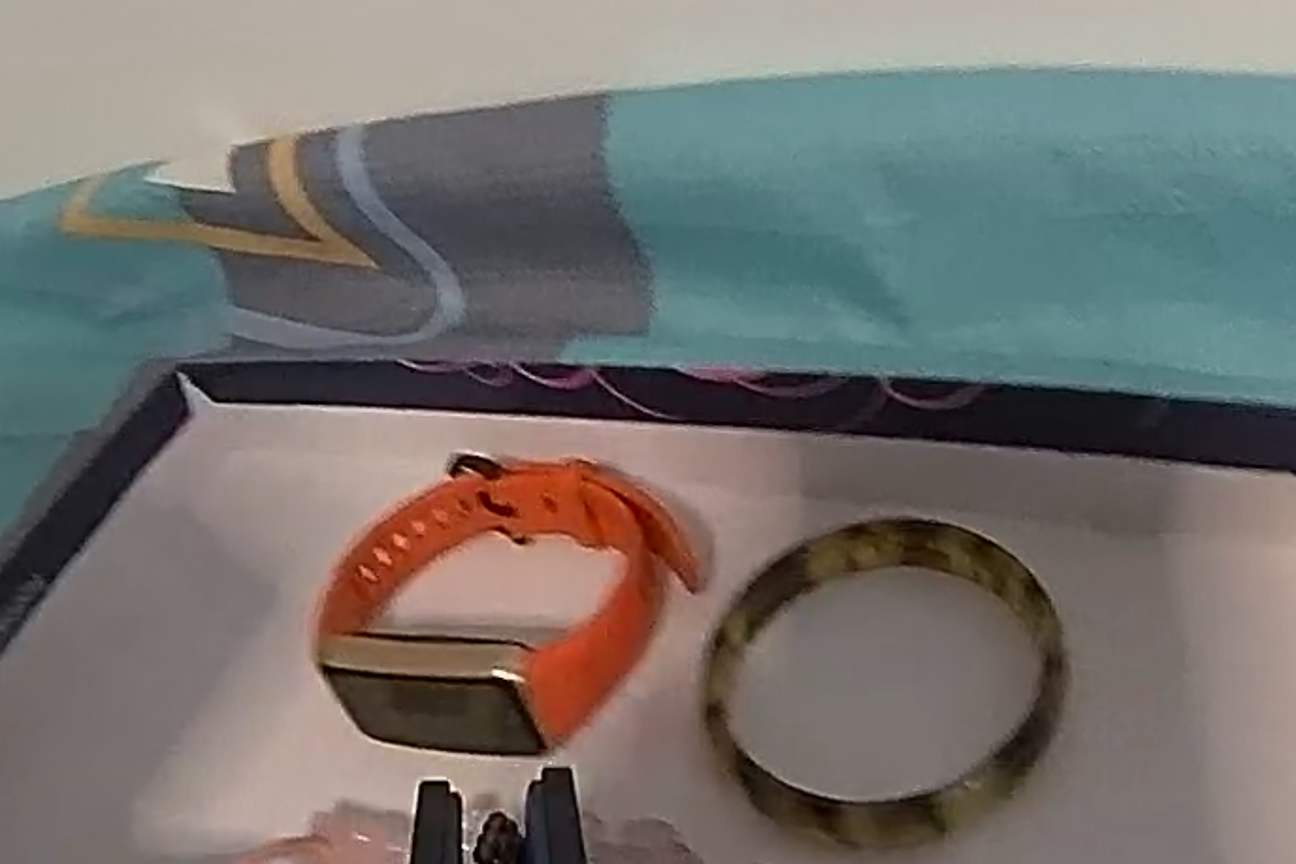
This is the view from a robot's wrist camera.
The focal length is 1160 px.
Tell me the width of the orange watch at 407,686 in the real world. Report lengths in m. Digits only.
0.067
